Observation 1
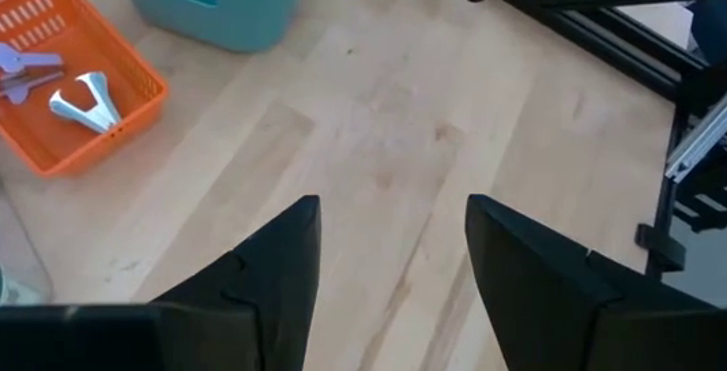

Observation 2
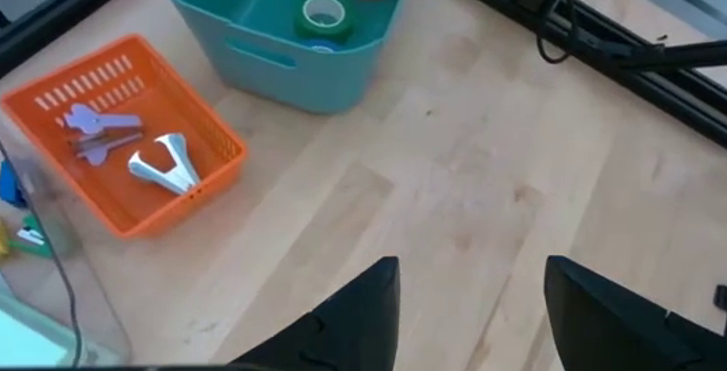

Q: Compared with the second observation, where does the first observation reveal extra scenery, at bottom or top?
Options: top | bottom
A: bottom
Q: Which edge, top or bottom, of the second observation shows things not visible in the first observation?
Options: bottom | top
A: top
